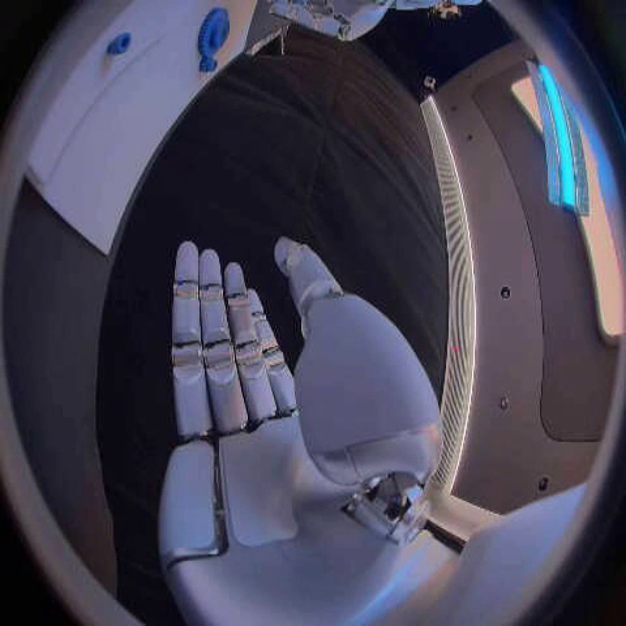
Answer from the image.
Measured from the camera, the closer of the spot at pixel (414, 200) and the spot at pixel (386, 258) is the spot at pixel (386, 258).
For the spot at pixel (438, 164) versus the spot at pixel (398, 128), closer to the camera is the spot at pixel (398, 128).
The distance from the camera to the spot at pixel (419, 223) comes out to 108.4 cm.
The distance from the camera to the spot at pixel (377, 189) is 85.0 cm.
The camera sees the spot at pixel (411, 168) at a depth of 112.4 cm.
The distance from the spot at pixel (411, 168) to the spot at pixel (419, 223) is 42.5 cm.
